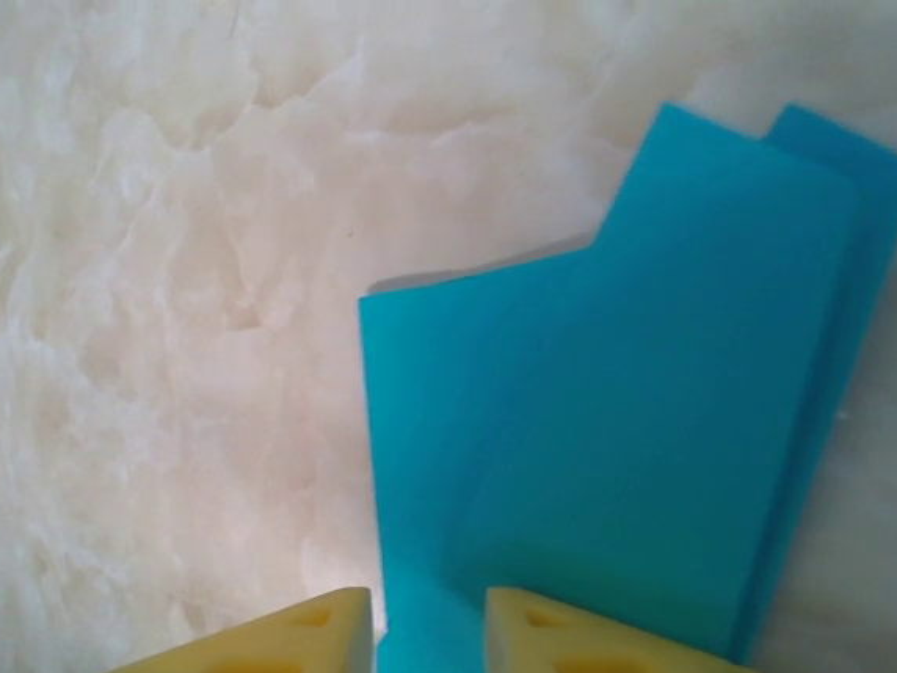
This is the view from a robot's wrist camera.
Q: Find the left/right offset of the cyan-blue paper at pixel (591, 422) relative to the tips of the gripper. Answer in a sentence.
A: It comes to 22 millimeters to the right.
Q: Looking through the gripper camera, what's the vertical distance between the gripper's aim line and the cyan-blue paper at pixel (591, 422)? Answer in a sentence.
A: Offset is 31 millimeters up.
